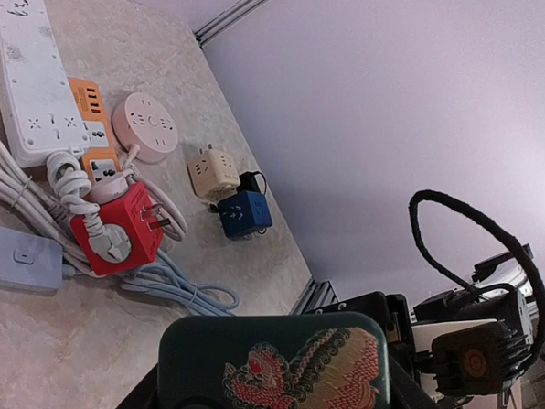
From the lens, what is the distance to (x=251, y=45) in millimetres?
765

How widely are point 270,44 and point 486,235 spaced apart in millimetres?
697

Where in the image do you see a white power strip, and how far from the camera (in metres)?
(21, 80), 0.227 metres

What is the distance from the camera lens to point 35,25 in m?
0.260

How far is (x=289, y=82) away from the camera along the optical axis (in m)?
0.749

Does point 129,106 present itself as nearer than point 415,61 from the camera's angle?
Yes

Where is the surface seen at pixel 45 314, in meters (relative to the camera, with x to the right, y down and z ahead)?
(-0.199, 0.095, 0.223)

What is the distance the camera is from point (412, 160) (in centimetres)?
67.8

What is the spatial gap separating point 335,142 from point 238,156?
0.233 m

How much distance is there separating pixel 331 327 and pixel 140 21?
0.663 metres

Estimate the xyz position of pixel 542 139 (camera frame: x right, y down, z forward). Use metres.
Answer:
(0.617, -0.150, 0.547)

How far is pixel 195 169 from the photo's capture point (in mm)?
485

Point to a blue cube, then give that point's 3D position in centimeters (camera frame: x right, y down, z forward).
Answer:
(243, 214), at (-4.5, 1.6, 50.1)

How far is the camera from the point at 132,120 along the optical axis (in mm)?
377

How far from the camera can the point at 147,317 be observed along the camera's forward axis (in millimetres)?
322

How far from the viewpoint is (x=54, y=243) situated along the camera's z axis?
23.5 centimetres

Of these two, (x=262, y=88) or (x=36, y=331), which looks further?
(x=262, y=88)

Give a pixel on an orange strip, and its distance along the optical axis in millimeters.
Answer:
(90, 107), 322 millimeters

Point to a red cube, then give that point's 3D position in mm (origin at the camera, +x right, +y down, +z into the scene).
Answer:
(143, 241), at (-107, 30, 253)

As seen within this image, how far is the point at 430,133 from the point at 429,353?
60.0 centimetres

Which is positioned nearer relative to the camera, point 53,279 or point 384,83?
point 53,279

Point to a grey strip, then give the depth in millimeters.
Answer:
[12,253], 195 millimeters

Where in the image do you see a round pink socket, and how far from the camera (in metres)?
(144, 125), 0.398 metres
